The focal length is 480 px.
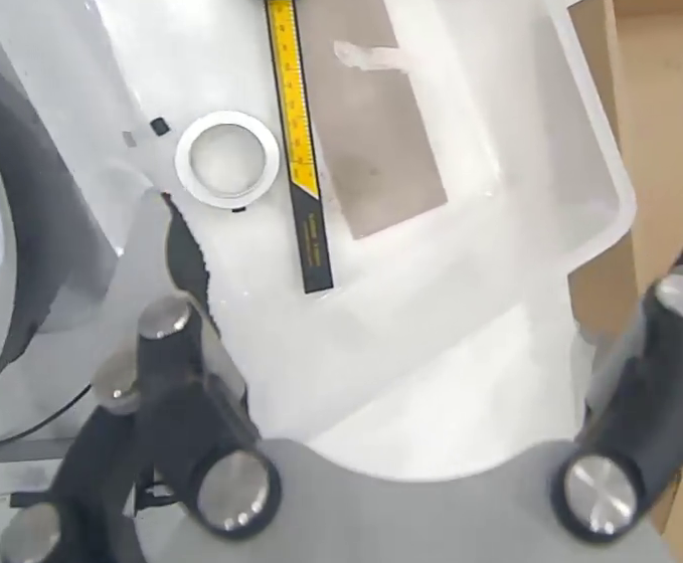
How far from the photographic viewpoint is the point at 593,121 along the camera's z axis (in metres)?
0.190

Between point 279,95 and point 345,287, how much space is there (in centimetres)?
11.4

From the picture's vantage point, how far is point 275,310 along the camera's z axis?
0.927 ft

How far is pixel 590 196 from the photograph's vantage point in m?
0.216

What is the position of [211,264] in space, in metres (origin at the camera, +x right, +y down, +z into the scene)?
(-0.066, -0.009, 0.269)

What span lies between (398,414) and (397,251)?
4.00 inches

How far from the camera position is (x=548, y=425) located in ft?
1.128

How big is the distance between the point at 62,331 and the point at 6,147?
0.333 metres

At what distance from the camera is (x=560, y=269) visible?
0.208 metres

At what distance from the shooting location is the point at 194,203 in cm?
26.0

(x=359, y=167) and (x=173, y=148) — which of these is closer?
(x=173, y=148)

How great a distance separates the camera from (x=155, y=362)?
0.086m

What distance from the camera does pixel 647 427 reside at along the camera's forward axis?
0.066 meters

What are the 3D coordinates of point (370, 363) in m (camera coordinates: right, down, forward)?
(0.013, 0.034, 0.217)

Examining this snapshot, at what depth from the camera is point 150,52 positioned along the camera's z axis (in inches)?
9.31

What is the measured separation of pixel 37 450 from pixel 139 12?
93.5 centimetres

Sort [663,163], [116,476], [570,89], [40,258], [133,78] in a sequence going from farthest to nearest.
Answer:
[40,258] > [663,163] > [133,78] > [570,89] > [116,476]

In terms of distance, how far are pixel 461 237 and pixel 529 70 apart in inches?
4.50

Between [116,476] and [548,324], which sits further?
[548,324]

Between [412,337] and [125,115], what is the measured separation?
0.573 ft

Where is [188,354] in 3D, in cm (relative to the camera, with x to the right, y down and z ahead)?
(-2.4, 1.1, 8.6)

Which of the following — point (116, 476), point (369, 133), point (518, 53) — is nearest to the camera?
point (116, 476)

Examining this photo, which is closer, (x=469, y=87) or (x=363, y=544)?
(x=363, y=544)
